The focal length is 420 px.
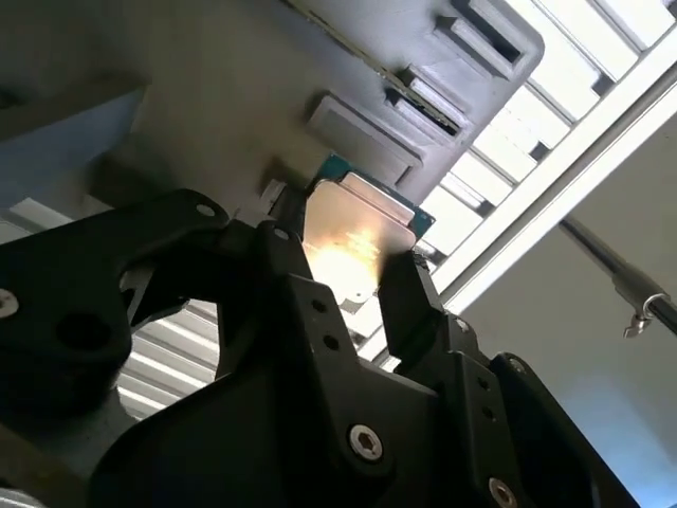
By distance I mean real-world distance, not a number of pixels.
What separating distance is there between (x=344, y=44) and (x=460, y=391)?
159 mm

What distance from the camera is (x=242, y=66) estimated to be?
19.0cm

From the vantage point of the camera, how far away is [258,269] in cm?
10.1

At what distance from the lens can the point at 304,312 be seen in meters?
0.081

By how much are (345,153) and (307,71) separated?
42 mm

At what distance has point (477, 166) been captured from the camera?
0.734ft

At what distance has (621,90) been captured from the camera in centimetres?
20.4

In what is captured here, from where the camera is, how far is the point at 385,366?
29.5 centimetres

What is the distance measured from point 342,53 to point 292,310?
14.7 cm

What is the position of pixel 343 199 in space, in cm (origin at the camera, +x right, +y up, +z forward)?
(0.2, 1.8, 13.8)

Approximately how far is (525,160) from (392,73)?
0.285 ft

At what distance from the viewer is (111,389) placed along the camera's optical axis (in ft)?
0.214

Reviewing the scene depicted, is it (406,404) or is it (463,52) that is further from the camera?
(463,52)

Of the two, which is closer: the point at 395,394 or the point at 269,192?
the point at 395,394

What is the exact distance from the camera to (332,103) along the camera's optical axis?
0.191m

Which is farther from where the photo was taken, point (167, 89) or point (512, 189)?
point (512, 189)

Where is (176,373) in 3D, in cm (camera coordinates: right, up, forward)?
(-11.6, -8.6, 30.0)

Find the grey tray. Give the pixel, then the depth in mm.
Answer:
(445,74), 192 mm
